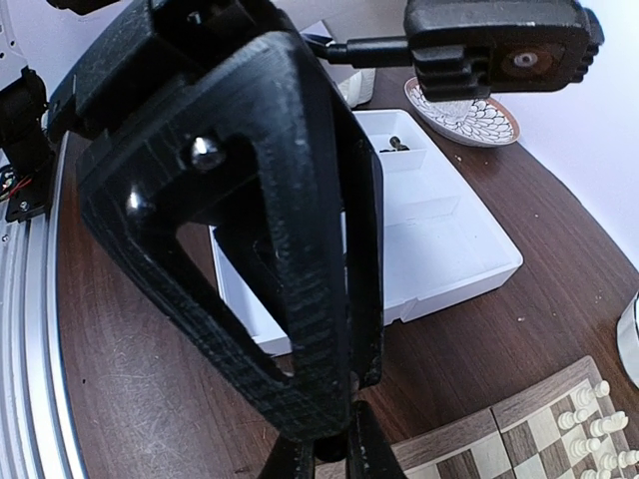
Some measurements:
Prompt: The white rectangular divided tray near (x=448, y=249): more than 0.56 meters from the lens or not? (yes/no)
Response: No.

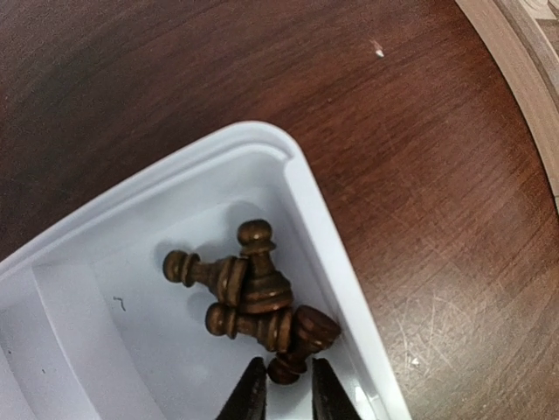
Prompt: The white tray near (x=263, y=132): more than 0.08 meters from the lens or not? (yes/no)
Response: No.

